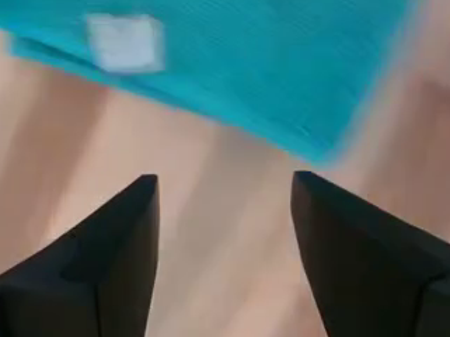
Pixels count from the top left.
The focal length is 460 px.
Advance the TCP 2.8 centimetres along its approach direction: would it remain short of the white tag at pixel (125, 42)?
Yep
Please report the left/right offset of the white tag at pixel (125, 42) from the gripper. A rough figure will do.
Left by 3 centimetres
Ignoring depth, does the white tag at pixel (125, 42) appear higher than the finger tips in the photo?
Yep
